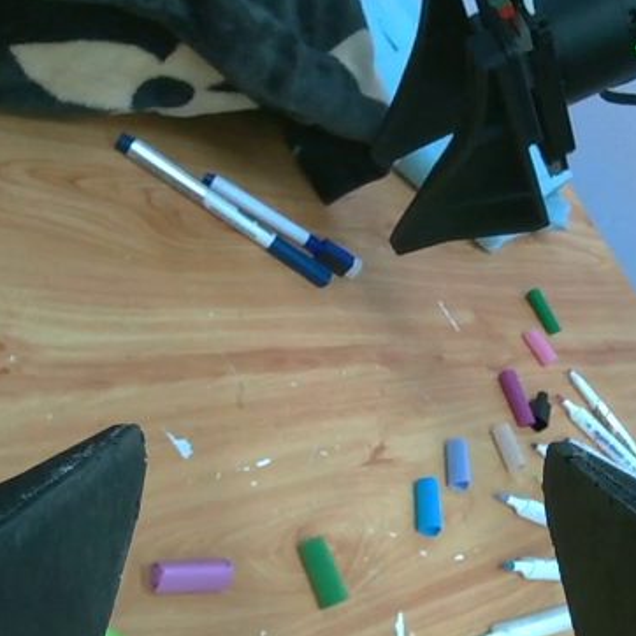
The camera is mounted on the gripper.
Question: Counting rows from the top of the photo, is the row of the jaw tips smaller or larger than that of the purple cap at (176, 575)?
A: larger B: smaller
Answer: B

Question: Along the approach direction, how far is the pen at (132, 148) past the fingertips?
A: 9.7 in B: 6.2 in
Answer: A

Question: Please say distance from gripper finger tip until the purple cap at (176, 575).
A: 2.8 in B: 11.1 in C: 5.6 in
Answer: C

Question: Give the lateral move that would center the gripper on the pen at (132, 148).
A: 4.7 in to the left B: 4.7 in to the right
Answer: A

